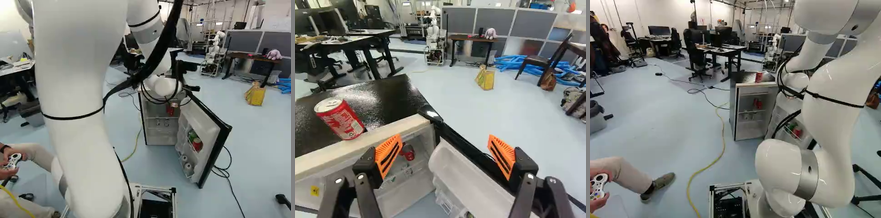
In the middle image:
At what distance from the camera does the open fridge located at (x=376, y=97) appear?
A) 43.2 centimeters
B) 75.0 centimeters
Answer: A) 43.2 centimeters
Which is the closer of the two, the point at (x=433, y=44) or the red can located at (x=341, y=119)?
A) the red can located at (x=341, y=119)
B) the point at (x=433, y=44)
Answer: A) the red can located at (x=341, y=119)
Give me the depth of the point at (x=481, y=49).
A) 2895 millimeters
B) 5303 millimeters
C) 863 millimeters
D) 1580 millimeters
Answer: A) 2895 millimeters
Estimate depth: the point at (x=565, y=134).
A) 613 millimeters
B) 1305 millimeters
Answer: B) 1305 millimeters
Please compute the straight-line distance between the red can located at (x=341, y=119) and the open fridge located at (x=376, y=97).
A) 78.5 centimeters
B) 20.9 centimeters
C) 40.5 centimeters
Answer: B) 20.9 centimeters
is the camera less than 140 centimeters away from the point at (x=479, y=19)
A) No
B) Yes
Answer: A) No
